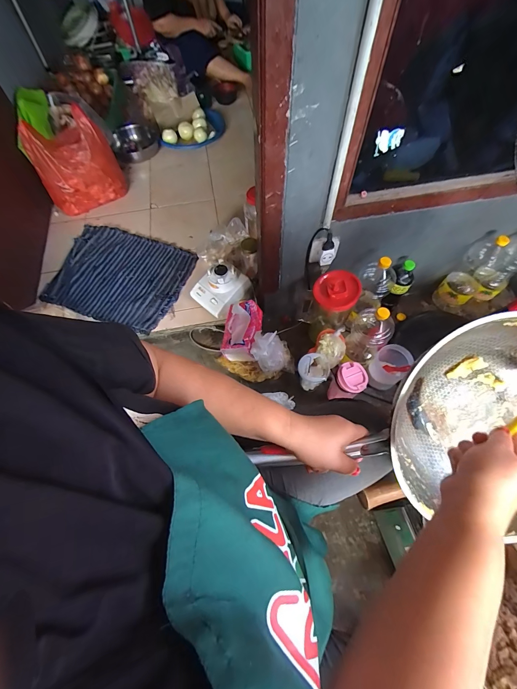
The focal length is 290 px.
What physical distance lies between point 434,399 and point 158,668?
0.459 metres

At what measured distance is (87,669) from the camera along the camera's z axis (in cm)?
14.2

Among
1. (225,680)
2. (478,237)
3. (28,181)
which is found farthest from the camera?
(28,181)

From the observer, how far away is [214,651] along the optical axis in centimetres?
16.1

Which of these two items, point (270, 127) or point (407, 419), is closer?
point (407, 419)

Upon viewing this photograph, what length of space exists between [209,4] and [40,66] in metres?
0.808

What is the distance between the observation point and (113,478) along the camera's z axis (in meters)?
0.176

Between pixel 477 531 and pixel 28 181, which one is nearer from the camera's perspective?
pixel 477 531

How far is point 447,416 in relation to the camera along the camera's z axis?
1.522ft

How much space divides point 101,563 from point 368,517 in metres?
0.792

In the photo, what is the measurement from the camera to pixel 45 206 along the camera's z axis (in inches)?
51.61

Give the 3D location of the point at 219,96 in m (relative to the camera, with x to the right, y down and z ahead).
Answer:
(-0.193, -1.237, 1.445)

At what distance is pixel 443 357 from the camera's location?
1.436ft

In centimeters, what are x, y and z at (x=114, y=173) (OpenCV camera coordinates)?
(-57.8, -68.7, 116.5)

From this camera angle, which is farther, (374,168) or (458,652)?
(374,168)

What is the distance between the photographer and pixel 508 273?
3.020ft

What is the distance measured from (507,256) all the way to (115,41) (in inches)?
75.22

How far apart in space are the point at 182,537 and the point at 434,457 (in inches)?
17.00

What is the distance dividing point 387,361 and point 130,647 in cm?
87.3

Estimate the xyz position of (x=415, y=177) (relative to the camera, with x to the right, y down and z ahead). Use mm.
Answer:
(375, -399, 693)

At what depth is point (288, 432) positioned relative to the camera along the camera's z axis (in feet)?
1.158

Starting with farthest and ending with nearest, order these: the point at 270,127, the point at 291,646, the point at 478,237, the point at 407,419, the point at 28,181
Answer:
the point at 28,181 → the point at 478,237 → the point at 270,127 → the point at 407,419 → the point at 291,646

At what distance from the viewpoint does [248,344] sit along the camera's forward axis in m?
0.868
